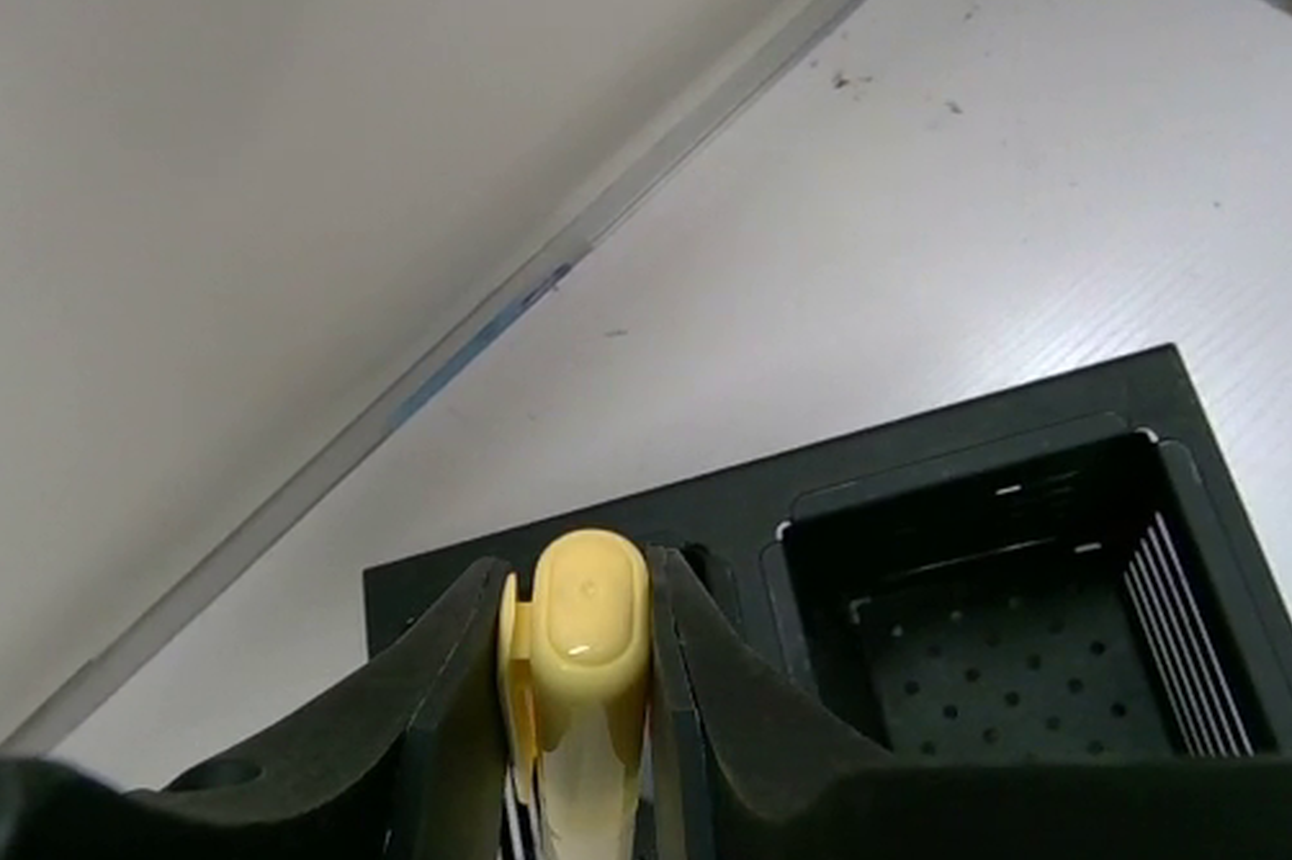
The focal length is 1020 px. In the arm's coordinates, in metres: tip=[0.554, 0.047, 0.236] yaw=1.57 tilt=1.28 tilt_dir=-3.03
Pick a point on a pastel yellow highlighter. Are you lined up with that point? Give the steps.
Pastel yellow highlighter: pixel (575, 650)
Spot straight below the gripper: (833, 723)
Gap right in the picture ≈ 0.011 m (as if seen from straight overhead; perspective puts the point's pixel left of the landing spot)
Gap up in the picture ≈ -0.016 m (as if seen from straight overhead; perspective puts the point's pixel above the landing spot)
Picture right, in the arm's axes = (cos(yaw), sin(yaw)) = (cos(1.57), sin(1.57)) = (0.001, 1.000)
Picture up, in the arm's axes = (-sin(yaw), cos(yaw)) = (-1.000, 0.001)
Move = gap right × picture right + gap up × picture up = 0.011 × (0.001, 1.000) + (-0.016) × (-1.000, 0.001) = (0.016, 0.011) m
New position = tip + move = (0.554, 0.047) + (0.016, 0.011) = (0.570, 0.058) m
Distance to move = √(0.016² + 0.011²) = 0.019 m
Lined up (within 0.02 m)? 0.019 < 0.02, so yes
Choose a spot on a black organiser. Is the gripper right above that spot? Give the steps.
Black organiser: pixel (1015, 578)
Spot straight below the gripper: (833, 723)
Gap right in the picture ≈ 0.060 m
Gap up in the picture ≈ 0.035 m
Picture right, in the arm's axes = (cos(yaw), sin(yaw)) = (cos(1.57), sin(1.57)) = (0.001, 1.000)
Picture up, in the arm's axes = (-sin(yaw), cos(yaw)) = (-1.000, 0.001)
Move = gap right × picture right + gap up × picture up = 0.060 × (0.001, 1.000) + 0.035 × (-1.000, 0.001) = (-0.035, 0.060) m
New position = tip + move = (0.554, 0.047) + (-0.035, 0.060) = (0.519, 0.107) m
Distance to move = √((-0.035)² + 0.060²) = 0.069 m
Lined up (within 0.02 m)? 0.069 ≥ 0.02, so no
